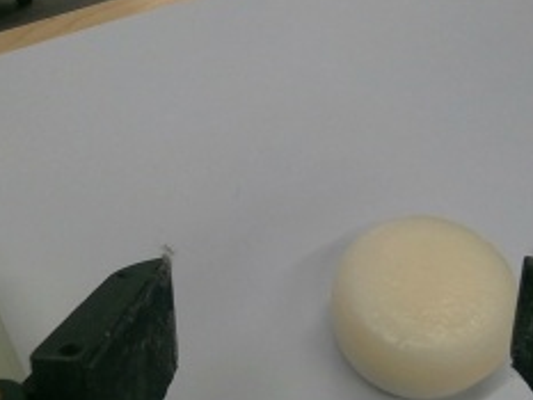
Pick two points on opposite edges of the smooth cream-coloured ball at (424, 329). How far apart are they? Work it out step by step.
True size ≈ 6.4 cm
Edge pixels: (424, 218), (424, 398)
Apparent size = 398 − 218 = 180 px
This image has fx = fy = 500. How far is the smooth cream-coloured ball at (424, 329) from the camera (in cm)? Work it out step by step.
Depth = focal length × true size ÷ apparent size = 500 × 6.4 ÷ 180 = 17.8 cm
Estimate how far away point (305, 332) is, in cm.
19.7
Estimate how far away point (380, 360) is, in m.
0.163
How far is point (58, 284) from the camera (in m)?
0.212
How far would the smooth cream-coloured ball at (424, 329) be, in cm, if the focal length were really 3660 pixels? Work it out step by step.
Depth = focal length × true size ÷ apparent size = 3660 × 6.4 ÷ 180 = 130.1 cm
